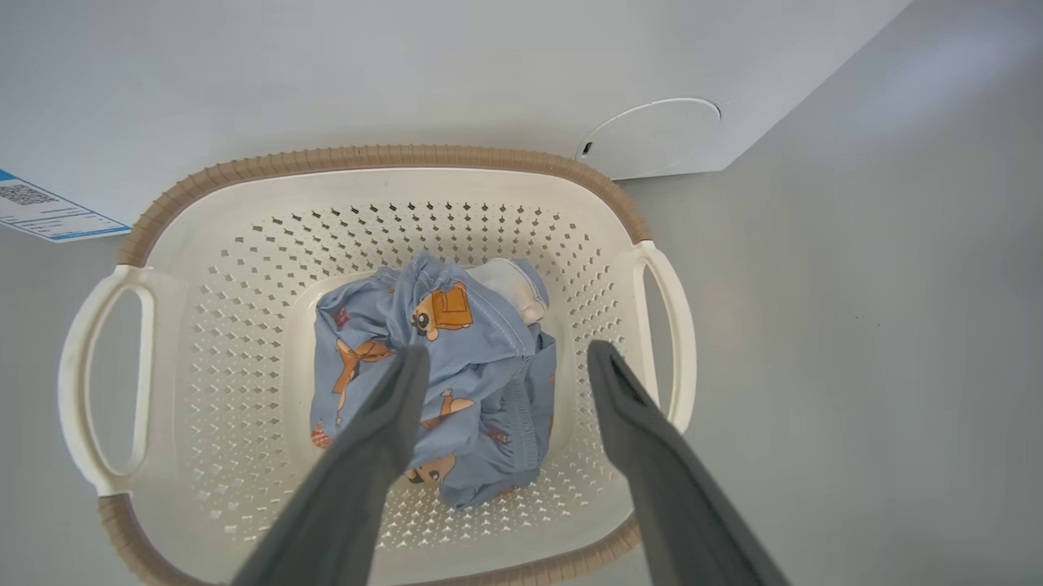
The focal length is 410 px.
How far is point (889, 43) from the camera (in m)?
0.489
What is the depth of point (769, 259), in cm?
39.5
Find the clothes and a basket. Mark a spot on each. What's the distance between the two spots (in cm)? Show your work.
Clothes: at (481, 325), depth ≈ 24.8 cm
Basket: at (374, 155), depth ≈ 24.2 cm
Difference in the image plane ≈ 12.2 cm
Depth difference = 24.8 − 24.2 = 0.6 cm
Total distance = √(difference in the image plane² + depth difference²) = √(12.2² + 0.6²) = 12.2 cm
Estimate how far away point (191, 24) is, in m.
0.146
